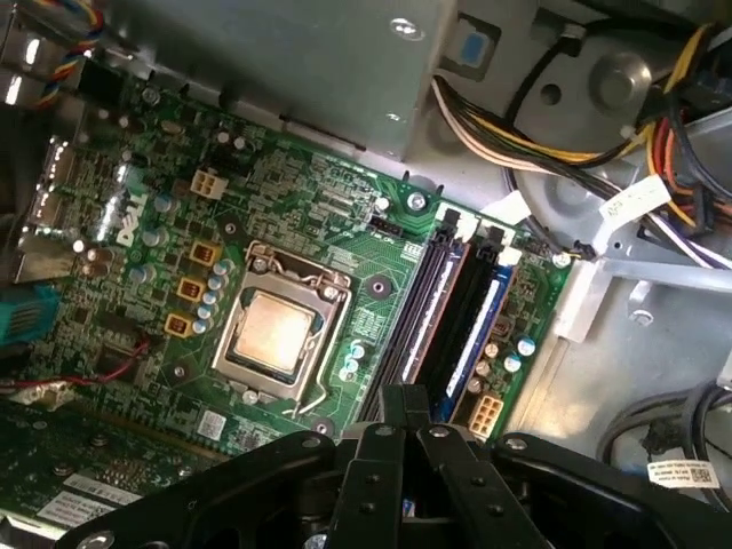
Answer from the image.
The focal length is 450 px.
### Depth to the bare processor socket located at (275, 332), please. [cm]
Roughly 21.2 cm from the viewpoint.

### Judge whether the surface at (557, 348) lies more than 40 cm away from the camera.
no

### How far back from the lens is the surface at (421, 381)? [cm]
The depth is 19.6 cm.

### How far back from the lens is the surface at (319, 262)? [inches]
Looks like 8.4 in.

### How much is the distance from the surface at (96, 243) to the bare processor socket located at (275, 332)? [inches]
Around 3.8 in.

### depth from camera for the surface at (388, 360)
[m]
Somewhere near 0.210 m.

